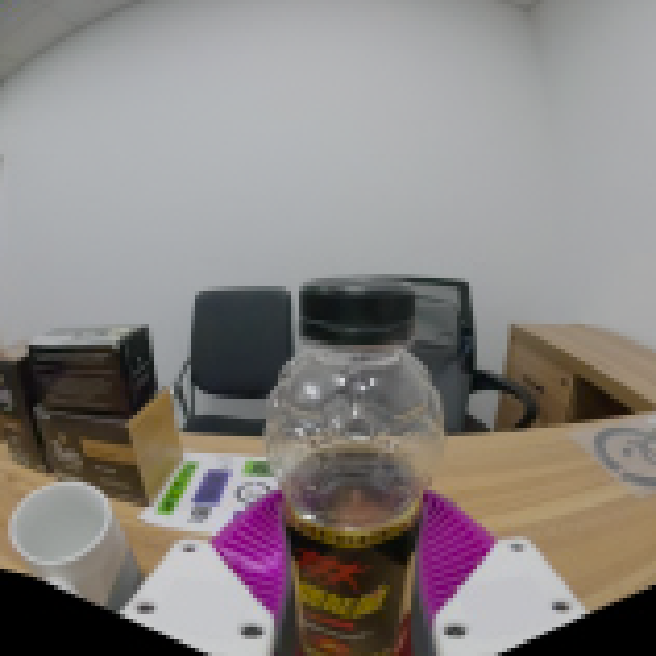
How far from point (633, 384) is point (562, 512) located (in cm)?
55.8

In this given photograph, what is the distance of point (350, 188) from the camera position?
56.79 inches

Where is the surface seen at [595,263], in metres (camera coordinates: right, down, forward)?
(1.127, -0.298, 1.215)

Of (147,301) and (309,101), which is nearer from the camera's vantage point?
(309,101)

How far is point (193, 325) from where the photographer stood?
4.233 feet

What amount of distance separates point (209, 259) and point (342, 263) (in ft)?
1.870

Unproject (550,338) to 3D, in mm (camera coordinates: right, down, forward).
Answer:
(707, 24, 1006)

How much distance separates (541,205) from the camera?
1449mm

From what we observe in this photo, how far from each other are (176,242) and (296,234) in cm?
53.5

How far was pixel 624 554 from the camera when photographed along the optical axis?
193 mm

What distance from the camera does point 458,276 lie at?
59.90 inches

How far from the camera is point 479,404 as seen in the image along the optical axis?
5.325 ft

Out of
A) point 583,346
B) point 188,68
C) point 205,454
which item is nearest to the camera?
point 205,454

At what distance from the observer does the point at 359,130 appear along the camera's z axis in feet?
4.555

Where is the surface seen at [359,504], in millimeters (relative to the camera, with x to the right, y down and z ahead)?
(8, 50, 94)

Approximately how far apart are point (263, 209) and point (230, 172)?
23.1 cm

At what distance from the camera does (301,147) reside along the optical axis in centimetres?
140.2

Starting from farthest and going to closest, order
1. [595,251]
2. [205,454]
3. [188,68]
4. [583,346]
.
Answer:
[188,68] > [595,251] > [583,346] > [205,454]

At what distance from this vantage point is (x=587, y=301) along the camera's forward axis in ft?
4.206

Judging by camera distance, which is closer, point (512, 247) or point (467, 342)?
point (467, 342)

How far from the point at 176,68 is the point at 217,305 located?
1.238 m

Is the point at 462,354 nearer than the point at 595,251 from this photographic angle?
Yes

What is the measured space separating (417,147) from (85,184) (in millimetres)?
1596
